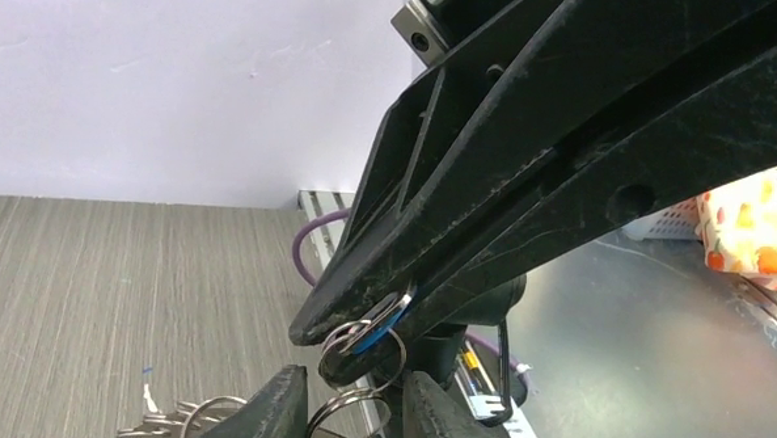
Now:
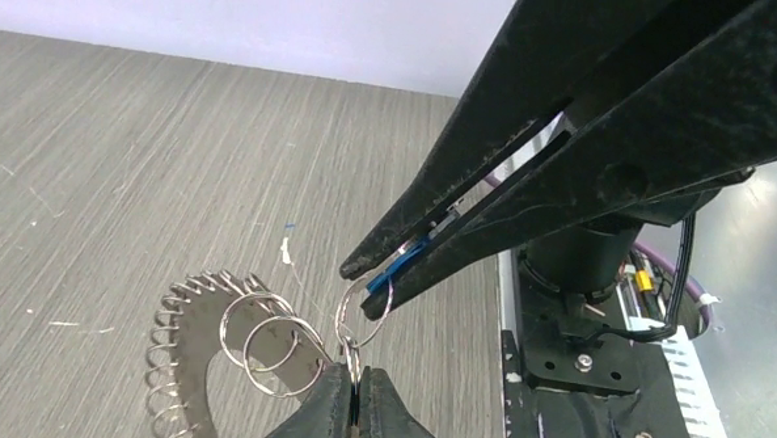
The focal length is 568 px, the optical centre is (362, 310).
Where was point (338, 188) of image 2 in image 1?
[186, 320]
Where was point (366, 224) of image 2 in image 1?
[223, 354]
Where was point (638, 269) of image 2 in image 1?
[465, 351]
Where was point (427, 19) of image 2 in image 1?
[237, 141]
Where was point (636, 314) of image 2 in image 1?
[473, 392]
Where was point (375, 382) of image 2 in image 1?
on the gripper
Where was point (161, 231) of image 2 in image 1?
[5, 403]
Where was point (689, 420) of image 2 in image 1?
out of view
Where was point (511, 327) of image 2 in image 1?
[378, 429]
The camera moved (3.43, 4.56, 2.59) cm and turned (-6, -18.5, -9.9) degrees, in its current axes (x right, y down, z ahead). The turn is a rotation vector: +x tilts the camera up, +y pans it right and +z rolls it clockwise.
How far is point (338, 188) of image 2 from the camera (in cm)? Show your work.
In image 1: (186, 320)
Lens distortion: small
Corrected for the turn = (186, 320) rotated by (6, 18.5, 9.9) degrees = (380, 247)
Shift in y = 247 - 188 = 59 px
Pixels from centre = 247 - 310 = -63 px
Depth = (focal length * move down - pixels from centre * move ahead) / shift = (568 * 4.56 - (-63) * 2.59) / 59 = (2590.08 - (-163.17)) / 59 = 2753.25 / 59 = 46.7 cm
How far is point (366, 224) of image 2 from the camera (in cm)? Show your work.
In image 1: (223, 354)
Lens distortion: small
Corrected for the turn = (223, 354) rotated by (6, 18.5, 9.9) degrees = (408, 286)
Shift in y = 286 - 224 = 62 px
Pixels from centre = 286 - 310 = -24 px
Depth = (focal length * move down - pixels from centre * move ahead) / shift = (568 * 4.56 - (-24) * 2.59) / 62 = (2590.08 - (-62.16)) / 62 = 2652.24 / 62 = 42.8 cm
